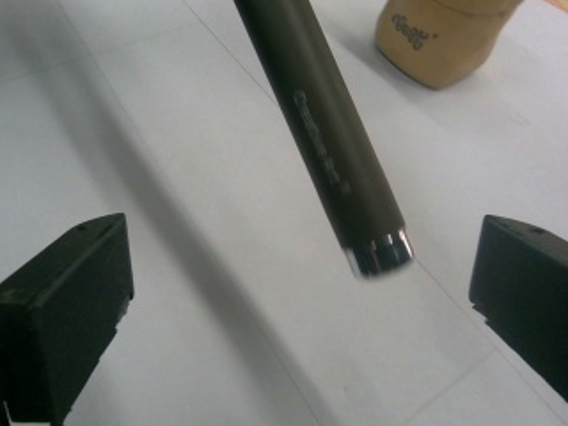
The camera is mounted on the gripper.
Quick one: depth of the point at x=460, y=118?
roughly 11.0 inches

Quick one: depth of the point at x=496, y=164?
roughly 10.1 inches

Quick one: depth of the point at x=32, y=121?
roughly 9.4 inches

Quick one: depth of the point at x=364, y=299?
roughly 7.8 inches

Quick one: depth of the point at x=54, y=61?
roughly 10.7 inches

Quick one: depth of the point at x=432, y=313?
roughly 7.8 inches

